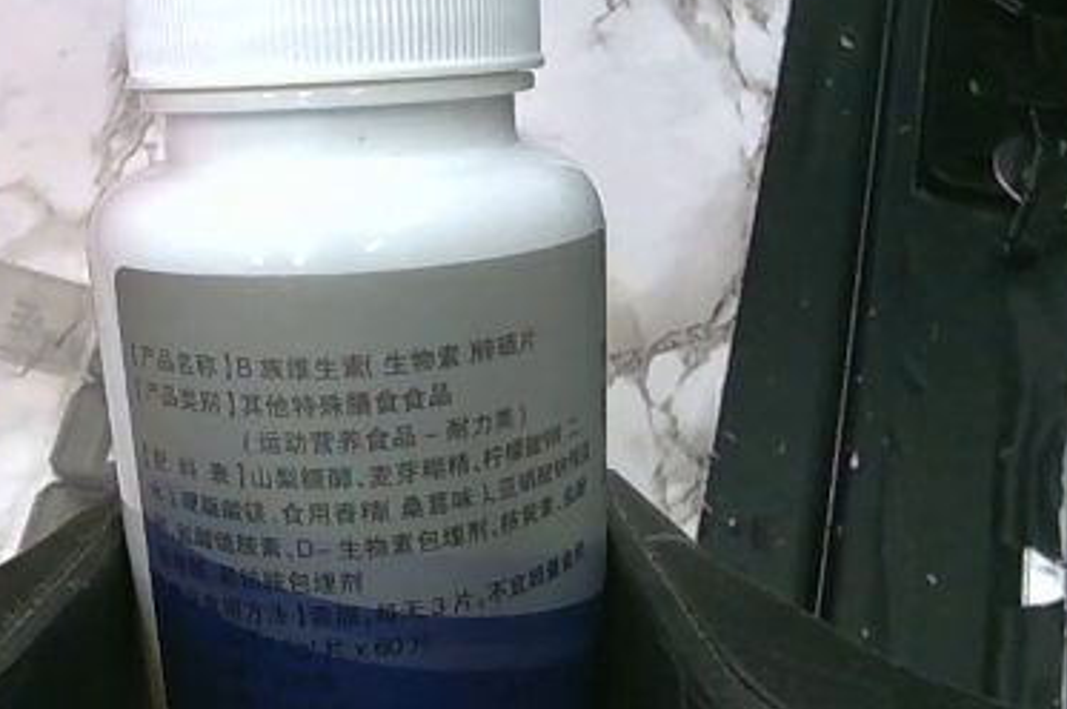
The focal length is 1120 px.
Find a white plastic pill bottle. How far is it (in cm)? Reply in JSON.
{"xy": [350, 278], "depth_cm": 8.9}
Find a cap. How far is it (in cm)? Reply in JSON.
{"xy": [330, 7], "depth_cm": 8.9}
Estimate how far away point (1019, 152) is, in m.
0.348
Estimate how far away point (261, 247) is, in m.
0.089
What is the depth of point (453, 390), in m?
0.093
